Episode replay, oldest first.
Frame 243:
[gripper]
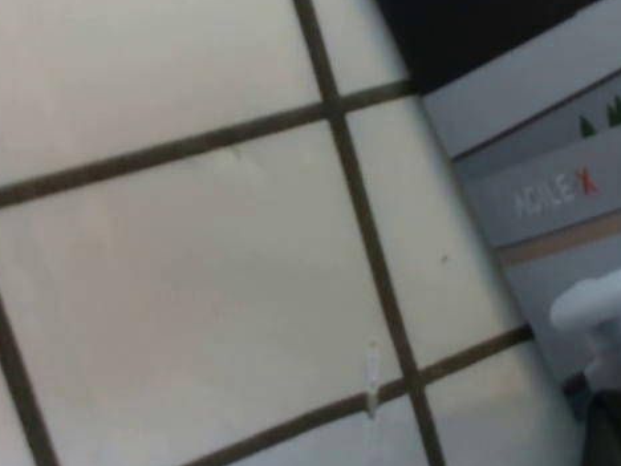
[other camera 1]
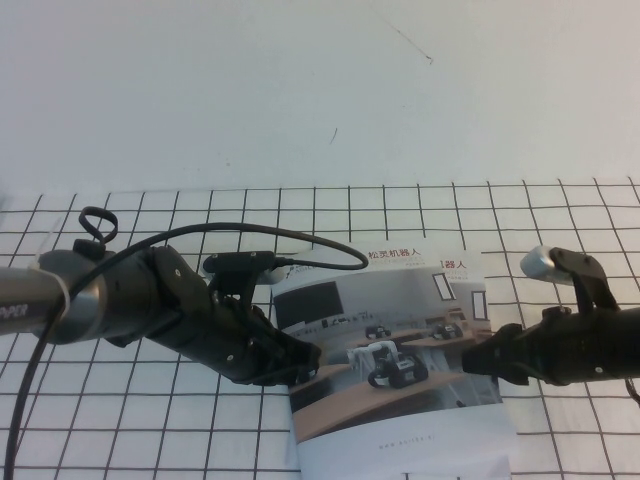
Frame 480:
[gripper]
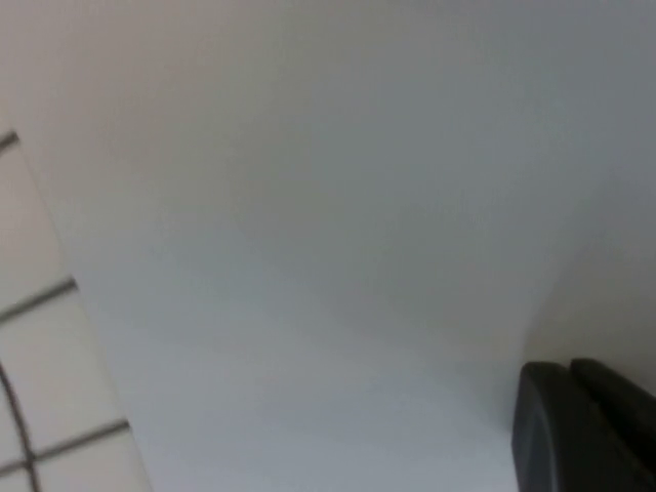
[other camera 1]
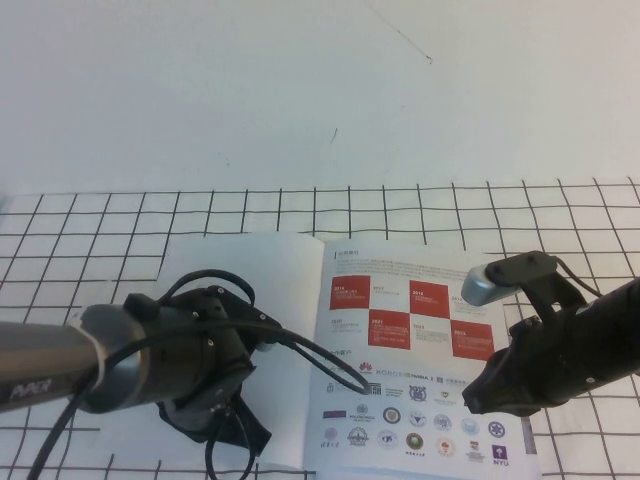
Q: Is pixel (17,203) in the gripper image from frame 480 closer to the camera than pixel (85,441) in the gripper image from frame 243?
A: no
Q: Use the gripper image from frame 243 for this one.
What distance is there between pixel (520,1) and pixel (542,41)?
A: roughly 0.7 cm
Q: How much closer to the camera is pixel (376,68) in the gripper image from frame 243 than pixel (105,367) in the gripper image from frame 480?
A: 3.0 cm
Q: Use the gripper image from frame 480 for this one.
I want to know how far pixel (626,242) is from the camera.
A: roughly 11.7 cm
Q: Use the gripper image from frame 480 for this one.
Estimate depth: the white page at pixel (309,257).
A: roughly 13.7 cm
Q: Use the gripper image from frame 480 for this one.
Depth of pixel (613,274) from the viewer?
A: roughly 11.9 cm
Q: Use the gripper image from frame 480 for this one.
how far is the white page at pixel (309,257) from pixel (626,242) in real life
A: roughly 6.3 cm
